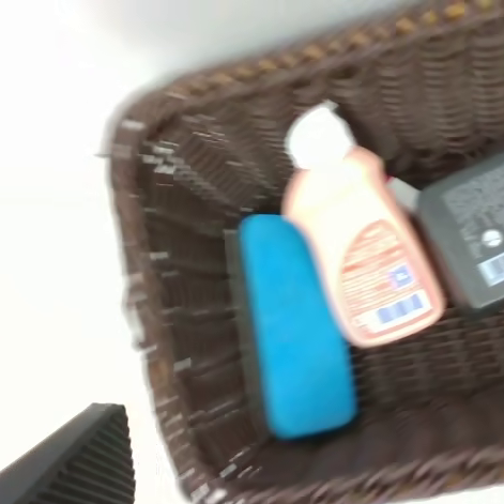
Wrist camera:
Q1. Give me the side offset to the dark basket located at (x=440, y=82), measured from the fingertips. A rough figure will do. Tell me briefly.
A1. About 2 in right.

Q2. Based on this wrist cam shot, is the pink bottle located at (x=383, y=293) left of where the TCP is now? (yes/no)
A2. No

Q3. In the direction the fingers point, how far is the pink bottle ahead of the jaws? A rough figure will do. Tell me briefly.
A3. 6 in more.

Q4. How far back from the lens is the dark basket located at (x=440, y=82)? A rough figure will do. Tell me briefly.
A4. Close to 12 in.

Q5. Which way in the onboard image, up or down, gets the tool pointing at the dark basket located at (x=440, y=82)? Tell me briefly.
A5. Needs to go up.

